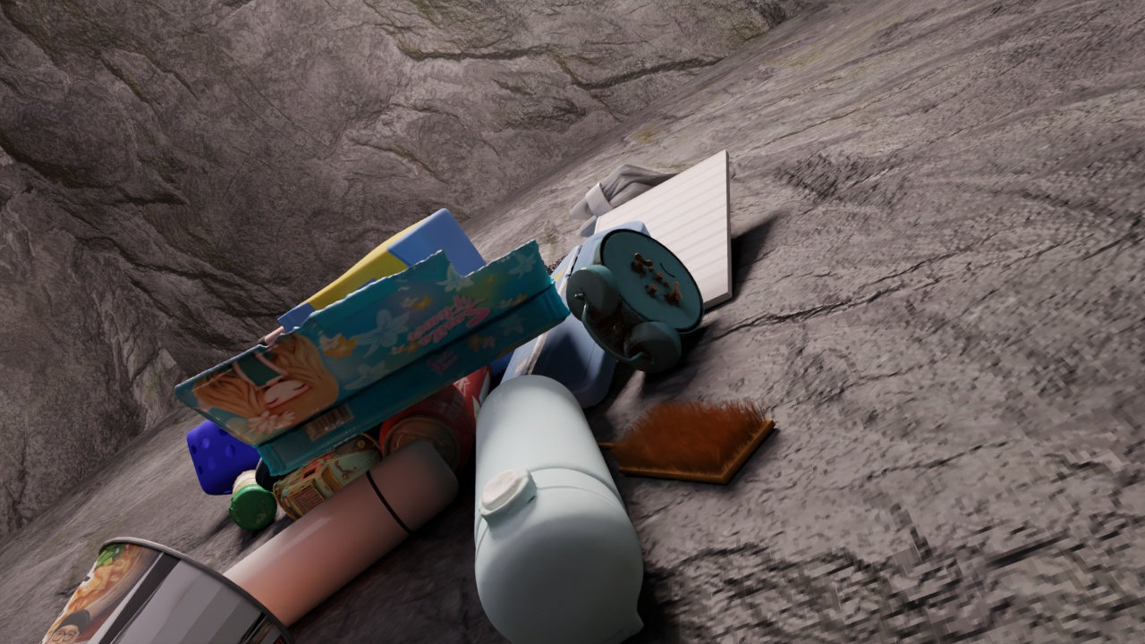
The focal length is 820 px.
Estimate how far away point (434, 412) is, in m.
0.62
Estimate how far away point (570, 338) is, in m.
0.63
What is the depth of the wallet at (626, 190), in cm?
85.2
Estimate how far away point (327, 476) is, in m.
0.65
